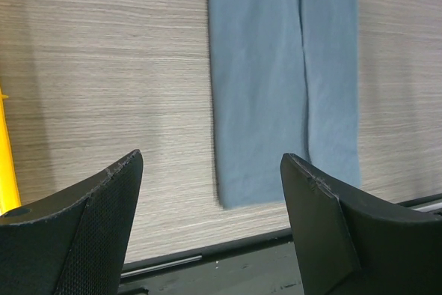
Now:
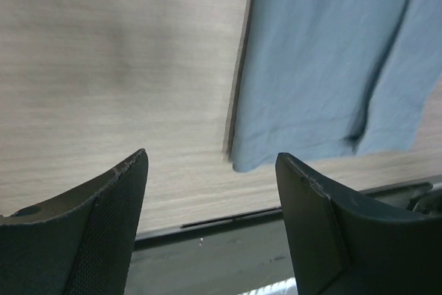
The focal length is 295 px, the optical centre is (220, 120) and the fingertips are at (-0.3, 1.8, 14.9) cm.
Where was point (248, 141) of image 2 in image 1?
[229, 185]
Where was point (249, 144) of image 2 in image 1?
[230, 187]
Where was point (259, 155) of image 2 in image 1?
[239, 196]
